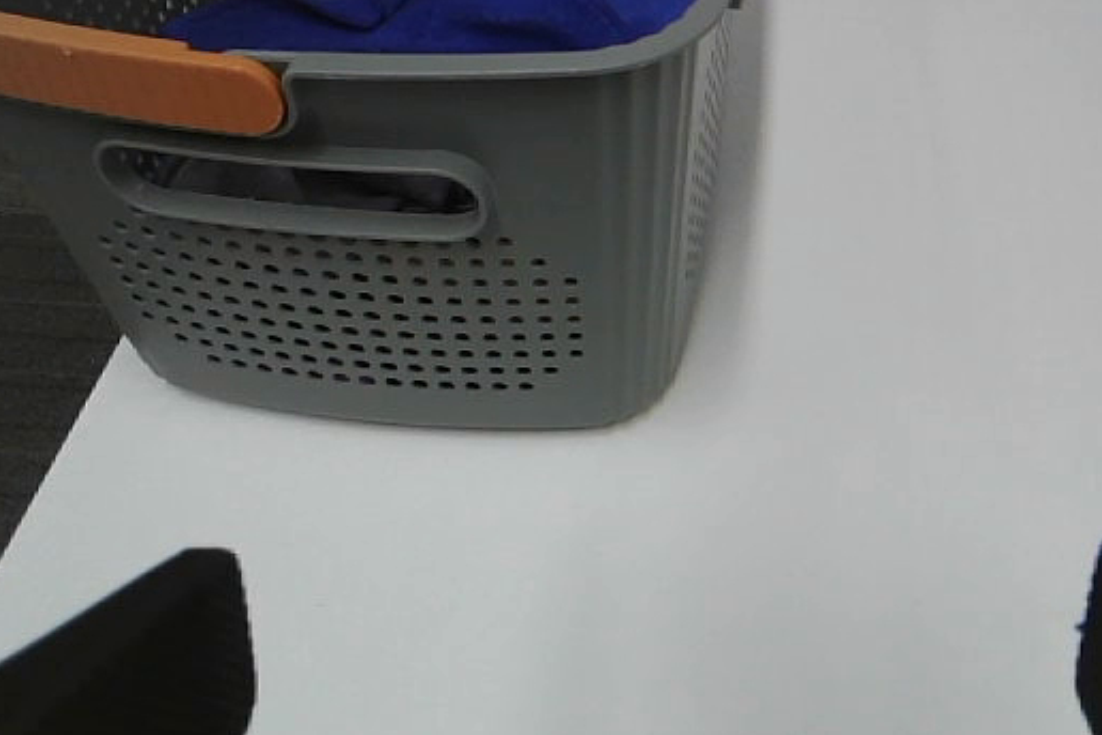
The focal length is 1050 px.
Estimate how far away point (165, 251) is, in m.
0.36
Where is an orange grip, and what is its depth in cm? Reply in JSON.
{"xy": [127, 80], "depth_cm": 28.9}
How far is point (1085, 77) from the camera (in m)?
0.61
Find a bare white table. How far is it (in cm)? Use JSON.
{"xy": [949, 261], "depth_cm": 50.9}
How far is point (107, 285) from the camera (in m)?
0.39
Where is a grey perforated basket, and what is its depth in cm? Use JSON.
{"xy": [417, 285], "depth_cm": 35.9}
